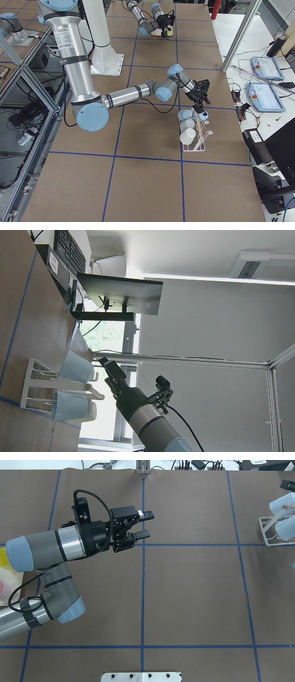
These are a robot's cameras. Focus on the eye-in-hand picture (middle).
### check: width of the pale blue IKEA cup @ 74,367 < 15 centimeters?
[1] No
[2] Yes
2

